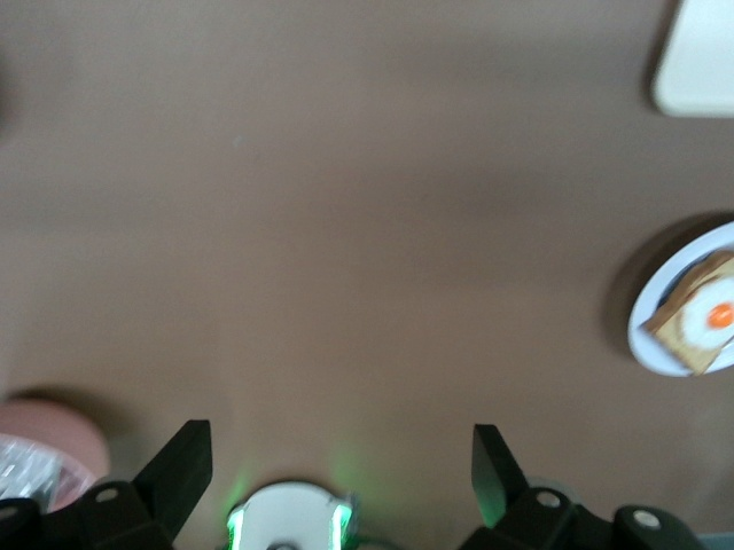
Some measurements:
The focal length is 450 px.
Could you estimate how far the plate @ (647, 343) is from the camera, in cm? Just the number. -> 53.7
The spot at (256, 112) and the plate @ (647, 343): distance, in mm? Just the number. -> 515
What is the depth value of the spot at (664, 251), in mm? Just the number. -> 515
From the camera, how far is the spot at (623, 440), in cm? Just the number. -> 68.2
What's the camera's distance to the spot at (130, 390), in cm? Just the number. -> 55.2
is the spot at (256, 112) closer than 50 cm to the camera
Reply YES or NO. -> YES
